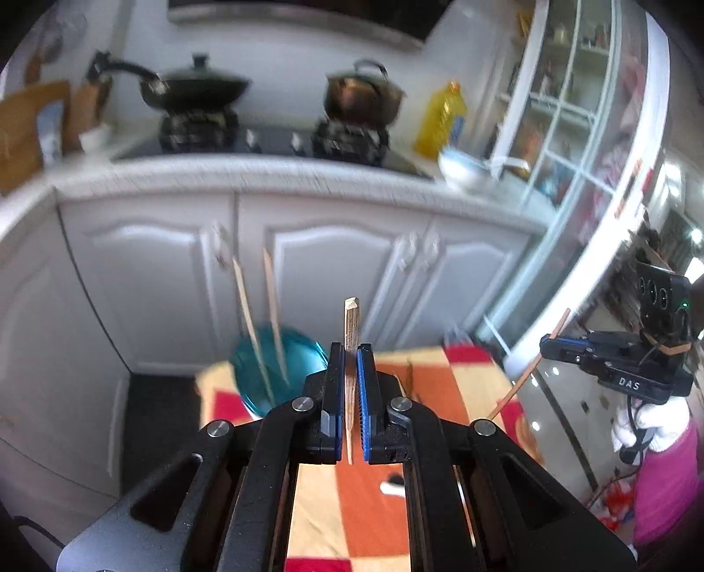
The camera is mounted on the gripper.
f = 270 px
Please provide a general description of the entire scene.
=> The scene shows a kitchen with pale cabinets beneath a counter, on which a pan and a pot rest on a gas stove. In the foreground, a dark gripper holds a slender wooden stick above a colourful patchwork cloth, near a teal container with two more sticks in it. At the right, another gripper device holds a stick beside a person's gloved hand and pink sleeve.
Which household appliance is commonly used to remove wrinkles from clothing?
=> A clothes iron
What's the distance from my viewpoint to the white cabinet doors at (x=347, y=263)?
=> about 64.6 cm
How much extra depth does pixel (x=441, y=112) have over pixel (x=573, y=306)?
=> about 20.2 cm
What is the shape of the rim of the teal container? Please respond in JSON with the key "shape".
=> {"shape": "round"}
Which is further into the scene, pixel (x=557, y=228) or pixel (x=364, y=201)?
=> pixel (x=557, y=228)
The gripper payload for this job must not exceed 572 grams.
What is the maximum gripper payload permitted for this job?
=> The maximum permitted gripper payload is 572 grams.
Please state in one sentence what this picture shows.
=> The picture shows a black gripper holding a thin wooden stick over a patterned cloth in a kitchen, with a second gripper device visible at the right.
Between pixel (x=364, y=201) and pixel (x=557, y=228), what's the distance?
=> about 70.1 cm
